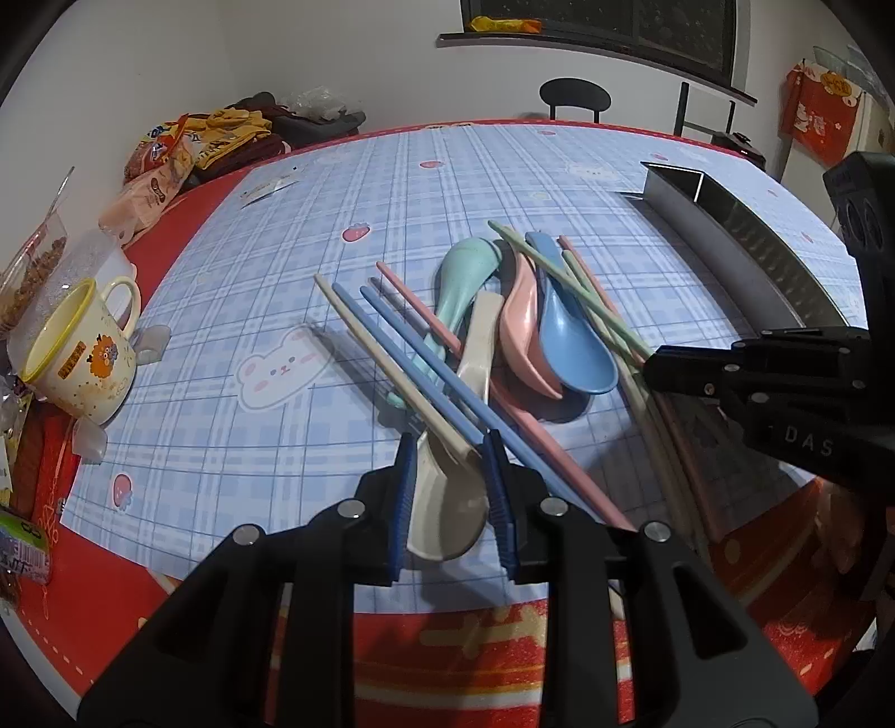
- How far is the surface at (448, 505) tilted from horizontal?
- 7°
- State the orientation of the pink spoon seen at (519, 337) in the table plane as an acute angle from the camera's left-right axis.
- 90°
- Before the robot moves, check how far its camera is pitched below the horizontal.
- 53°
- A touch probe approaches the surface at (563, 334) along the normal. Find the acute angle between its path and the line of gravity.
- 10°
